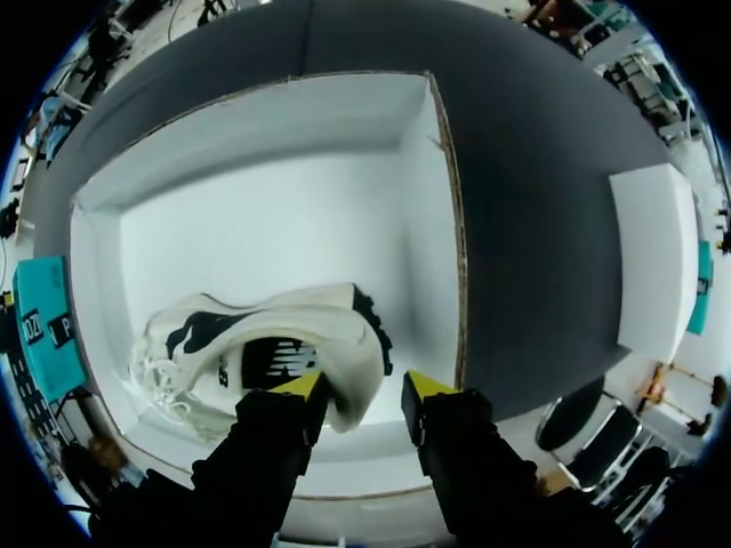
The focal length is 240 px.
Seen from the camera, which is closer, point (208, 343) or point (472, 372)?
point (208, 343)

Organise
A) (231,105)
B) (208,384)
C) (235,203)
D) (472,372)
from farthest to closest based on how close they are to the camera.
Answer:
(472,372) > (235,203) > (208,384) > (231,105)

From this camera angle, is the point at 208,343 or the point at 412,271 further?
the point at 412,271

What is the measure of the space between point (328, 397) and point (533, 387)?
11.20 inches

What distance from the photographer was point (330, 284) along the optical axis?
0.21 meters

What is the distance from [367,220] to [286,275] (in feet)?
0.28

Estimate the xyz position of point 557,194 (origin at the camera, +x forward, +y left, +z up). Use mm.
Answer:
(215, -235, 107)

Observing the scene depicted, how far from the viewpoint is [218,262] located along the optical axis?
20.3 centimetres

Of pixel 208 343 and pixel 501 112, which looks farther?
pixel 501 112

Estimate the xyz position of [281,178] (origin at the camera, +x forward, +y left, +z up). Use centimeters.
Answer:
(19.8, 7.9, 9.4)

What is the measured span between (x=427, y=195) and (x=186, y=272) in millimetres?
240

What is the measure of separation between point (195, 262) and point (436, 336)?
0.23m

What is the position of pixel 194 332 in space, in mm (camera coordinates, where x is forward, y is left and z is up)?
(146, 131, -39)

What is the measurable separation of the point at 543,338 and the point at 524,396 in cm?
8.3

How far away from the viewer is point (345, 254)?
0.21 metres

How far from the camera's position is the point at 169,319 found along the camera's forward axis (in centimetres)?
16.8

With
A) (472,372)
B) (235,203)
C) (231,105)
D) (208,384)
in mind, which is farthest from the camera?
(472,372)

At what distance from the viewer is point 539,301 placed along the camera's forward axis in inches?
8.95

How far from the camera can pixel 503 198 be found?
0.696 feet

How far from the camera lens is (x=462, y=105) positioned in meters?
0.20

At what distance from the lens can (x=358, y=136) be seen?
184 mm

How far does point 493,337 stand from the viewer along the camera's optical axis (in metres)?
0.23

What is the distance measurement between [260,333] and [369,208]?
5.38 inches
